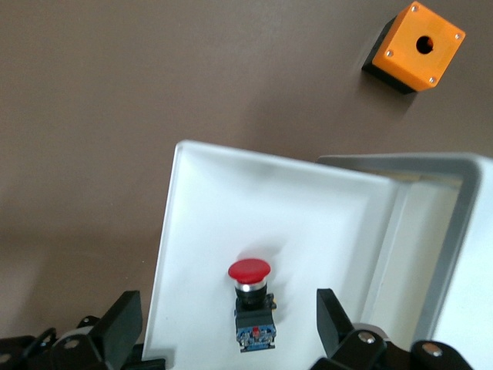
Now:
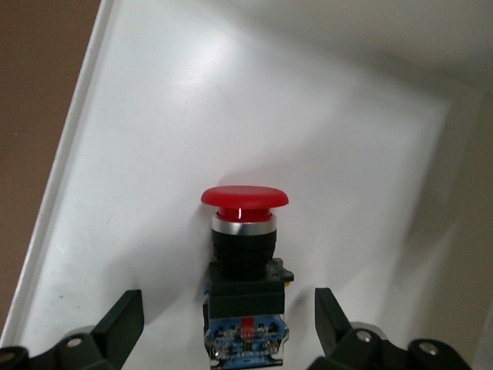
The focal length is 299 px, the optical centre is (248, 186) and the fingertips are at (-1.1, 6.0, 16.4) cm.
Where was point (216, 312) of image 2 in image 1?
[240, 325]
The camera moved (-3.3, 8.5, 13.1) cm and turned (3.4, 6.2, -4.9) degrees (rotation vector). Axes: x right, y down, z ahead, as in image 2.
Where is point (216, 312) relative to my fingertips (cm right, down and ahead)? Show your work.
In image 1: (240, 325)
Lens distortion: small
Corrected for the turn = (240, 325) rotated by (-3.4, -6.2, 4.9) degrees = (194, 346)
Shift in y = 346 − 312 = 34 px
Pixels from centre = 346 − 186 = 160 px
Depth = (focal length × move down − pixels from centre × move ahead) ÷ shift = (299 × 8.5 − 160 × 13.1) ÷ 34 = (2541.5 − 2096) ÷ 34 = 445.5 ÷ 34 = 13.1 cm
Right of the camera = (x − centre x) × depth ÷ focal length = (216 − 248) × 13.1 ÷ 299 = -1.4 cm
Down from the camera = (y − centre y) × depth ÷ focal length = (312 − 186) × 13.1 ÷ 299 = 5.5 cm
Offset = (right, down, depth) − fingertips = (-1.4, 5.5, 13.1) − (-1.1, 6.0, 16.4) = (-0.3, -0.5, -3.3) cm
Between the fingers? maybe
